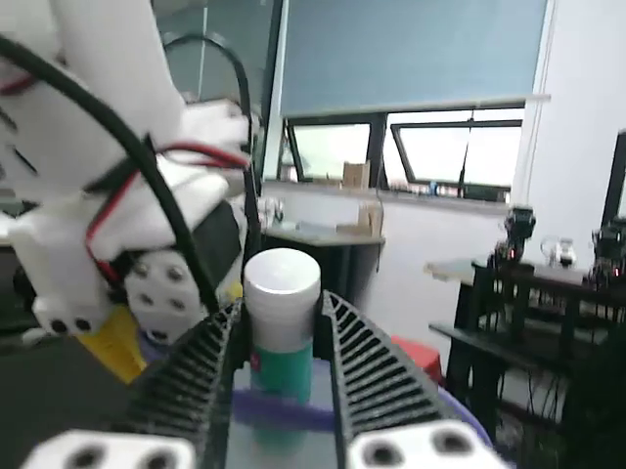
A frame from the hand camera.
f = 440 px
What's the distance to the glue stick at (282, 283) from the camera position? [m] around 0.12 m
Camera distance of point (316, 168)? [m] around 3.01 m
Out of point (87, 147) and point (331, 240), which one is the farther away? point (331, 240)
